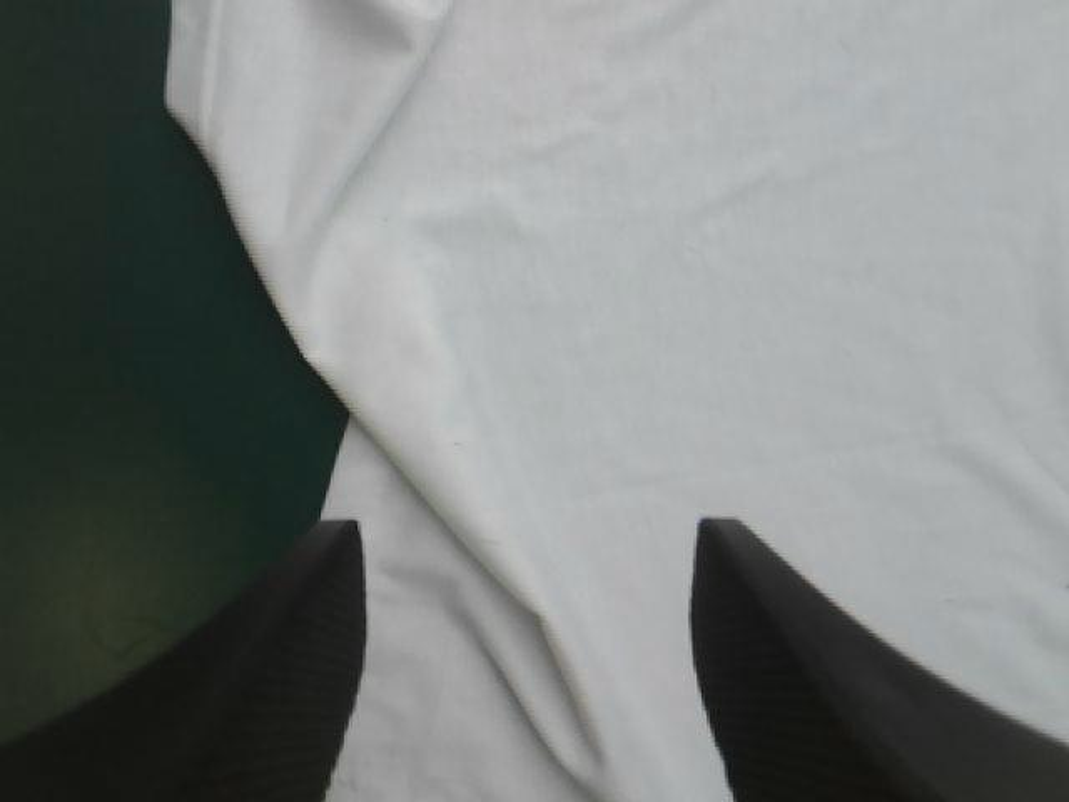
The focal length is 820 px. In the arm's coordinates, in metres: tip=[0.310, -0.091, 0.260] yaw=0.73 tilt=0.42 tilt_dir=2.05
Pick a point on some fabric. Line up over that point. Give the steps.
Fabric: at (628, 268)
Going straight down, the gripper lands at: (477, 469)
Offset right in the image ≈ 0.059 m
Offset up in the image ≈ 0.073 m
Image right, in the arm's axes = (cos(yaw), sin(yaw)) = (cos(0.73), sin(0.73)) = (0.745, 0.667)
Image up, in the arm's axes = (-sin(yaw), cos(yaw)) = (-0.667, 0.745)
Move = offset right × image right + offset up × image up = 0.059 × (0.745, 0.667) + 0.073 × (-0.667, 0.745) = (-0.005, 0.094) m
Goal = tip + move = (0.310, -0.091) + (-0.005, 0.094) = (0.305, 0.003) m
Distance to move = √((-0.005)² + 0.094²) = 0.094 m
Lined up before moving (within 0.02 m)? 0.094 ≥ 0.02, so no
